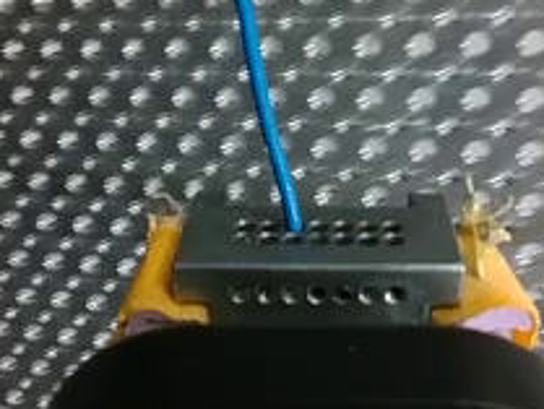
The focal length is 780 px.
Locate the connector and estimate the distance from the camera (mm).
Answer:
[313, 274], 116 mm

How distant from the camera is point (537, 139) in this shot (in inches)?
10.99

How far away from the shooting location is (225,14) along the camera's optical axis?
12.16 inches

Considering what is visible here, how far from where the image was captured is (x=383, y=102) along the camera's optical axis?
29.6 centimetres

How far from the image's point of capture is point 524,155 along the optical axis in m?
0.282

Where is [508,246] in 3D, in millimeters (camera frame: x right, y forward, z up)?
(91, 295, -16)

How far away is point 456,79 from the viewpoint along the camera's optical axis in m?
0.283

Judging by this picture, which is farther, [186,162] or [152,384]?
[186,162]

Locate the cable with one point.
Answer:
[253, 48]

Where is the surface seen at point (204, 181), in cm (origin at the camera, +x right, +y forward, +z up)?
(-2.9, 33.5, 1.0)

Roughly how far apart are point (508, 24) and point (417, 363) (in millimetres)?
216

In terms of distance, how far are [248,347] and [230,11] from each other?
241mm

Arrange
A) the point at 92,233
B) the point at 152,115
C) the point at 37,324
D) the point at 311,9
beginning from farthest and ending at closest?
the point at 37,324, the point at 92,233, the point at 152,115, the point at 311,9

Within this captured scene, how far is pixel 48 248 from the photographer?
377mm

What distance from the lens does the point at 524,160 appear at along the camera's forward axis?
0.928 ft

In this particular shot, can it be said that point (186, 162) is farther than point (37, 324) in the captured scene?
No

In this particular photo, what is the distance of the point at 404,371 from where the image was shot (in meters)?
0.081

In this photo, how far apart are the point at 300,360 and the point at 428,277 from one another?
0.125ft

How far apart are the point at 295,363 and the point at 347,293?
36 mm
